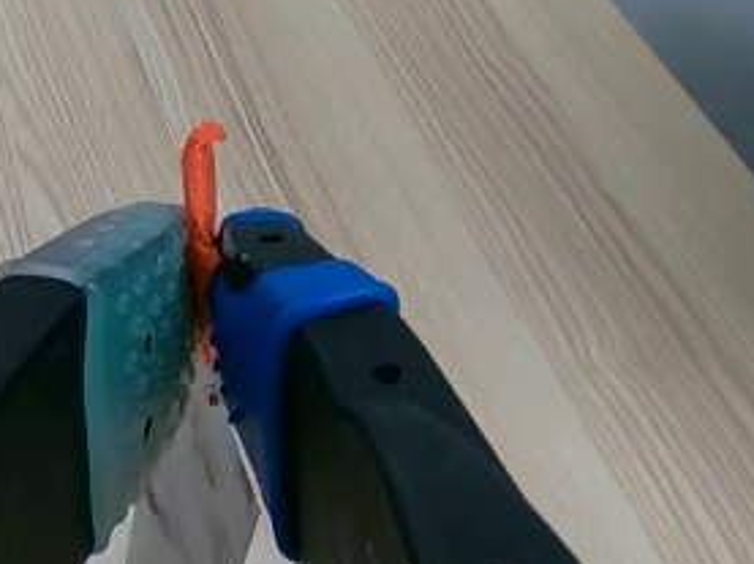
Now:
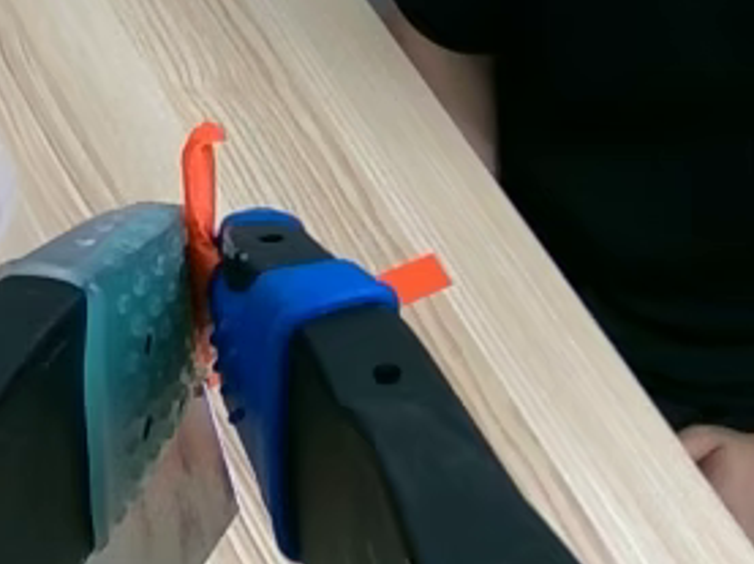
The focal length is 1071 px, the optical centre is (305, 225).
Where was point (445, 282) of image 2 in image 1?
out of view
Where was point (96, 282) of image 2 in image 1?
on the gripper
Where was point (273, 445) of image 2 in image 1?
on the gripper
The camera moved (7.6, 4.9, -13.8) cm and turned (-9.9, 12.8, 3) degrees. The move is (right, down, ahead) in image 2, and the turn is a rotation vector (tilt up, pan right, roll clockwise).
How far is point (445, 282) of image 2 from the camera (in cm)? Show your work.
In image 1: out of view, so can't triangulate
Depth ≈ 54.5 cm
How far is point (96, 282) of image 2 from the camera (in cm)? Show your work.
In image 1: it moves with the camera, so can't triangulate
Depth ≈ 10.3 cm
